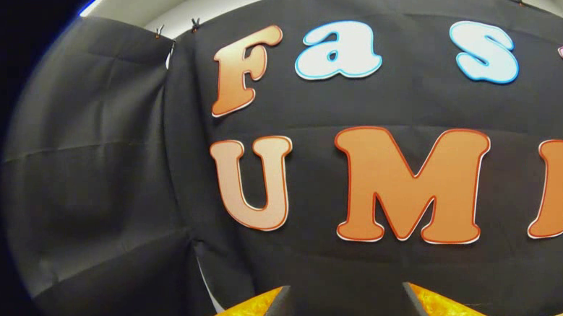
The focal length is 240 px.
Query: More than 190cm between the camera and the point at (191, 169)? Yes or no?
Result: No.
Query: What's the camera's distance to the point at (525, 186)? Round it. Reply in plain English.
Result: 32cm from the camera.
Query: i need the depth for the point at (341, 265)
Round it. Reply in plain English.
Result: I'd estimate 55cm.
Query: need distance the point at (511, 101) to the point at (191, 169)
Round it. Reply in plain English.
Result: 106cm or so.
